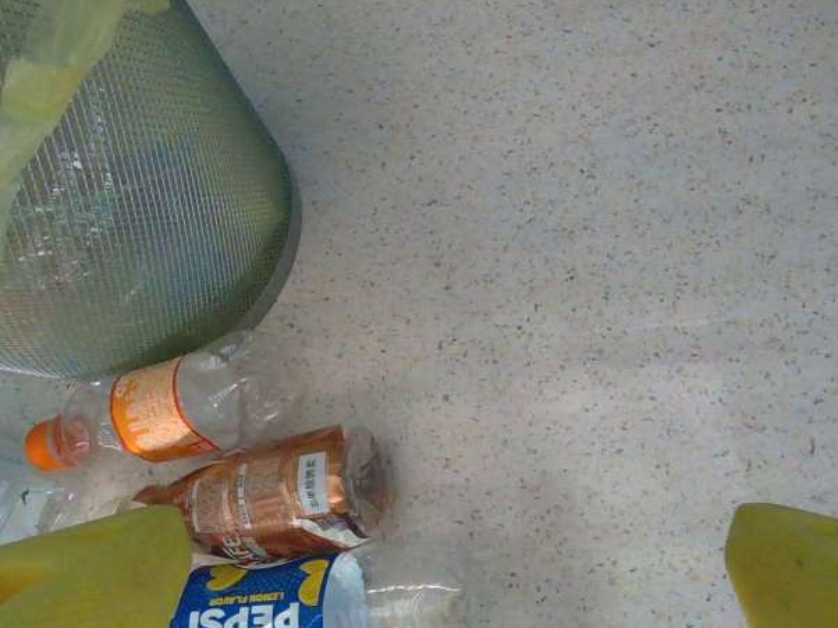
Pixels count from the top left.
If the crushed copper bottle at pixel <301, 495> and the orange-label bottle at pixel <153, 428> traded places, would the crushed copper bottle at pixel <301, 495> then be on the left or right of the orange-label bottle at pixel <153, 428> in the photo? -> left
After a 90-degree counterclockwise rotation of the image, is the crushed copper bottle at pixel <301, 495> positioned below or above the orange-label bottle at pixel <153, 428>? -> above
